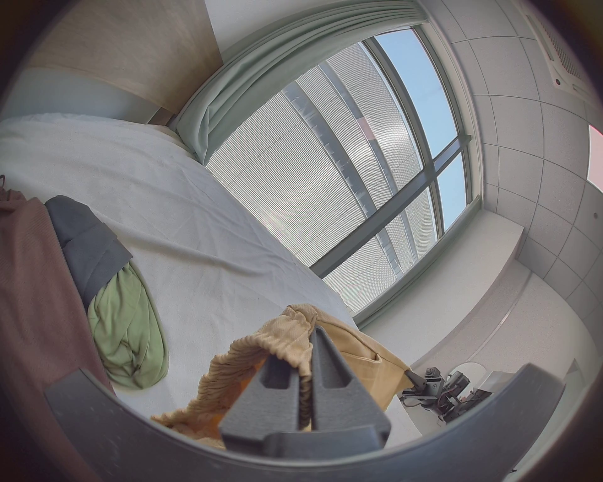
| point (192, 211) depth estimate (metres) | 0.44 |
| depth reading for point (424, 240) (metres) | 1.76 |
| camera depth of point (355, 311) (metres) | 1.90 |
